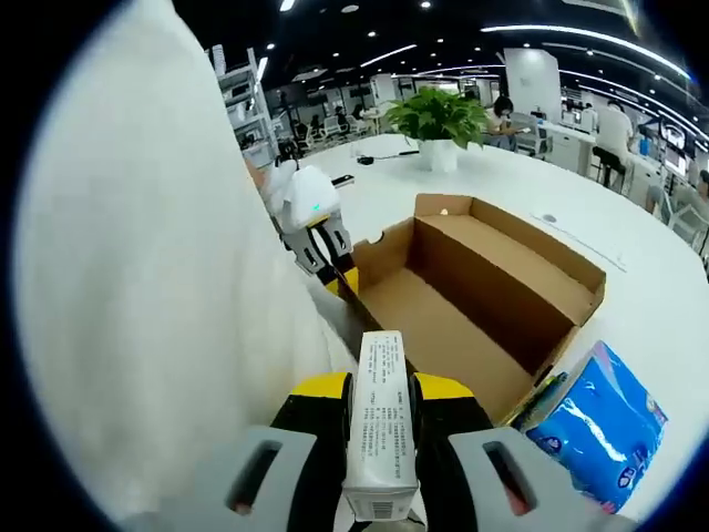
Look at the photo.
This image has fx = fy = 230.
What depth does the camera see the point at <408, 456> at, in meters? approximately 0.061 meters
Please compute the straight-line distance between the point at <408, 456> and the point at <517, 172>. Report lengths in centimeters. approximately 77.3 centimeters
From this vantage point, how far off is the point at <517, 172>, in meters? approximately 0.578 meters
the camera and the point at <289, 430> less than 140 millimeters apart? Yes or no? yes
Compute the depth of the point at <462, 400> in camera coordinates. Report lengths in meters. approximately 0.077 meters
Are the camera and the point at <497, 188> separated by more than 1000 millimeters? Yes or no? no
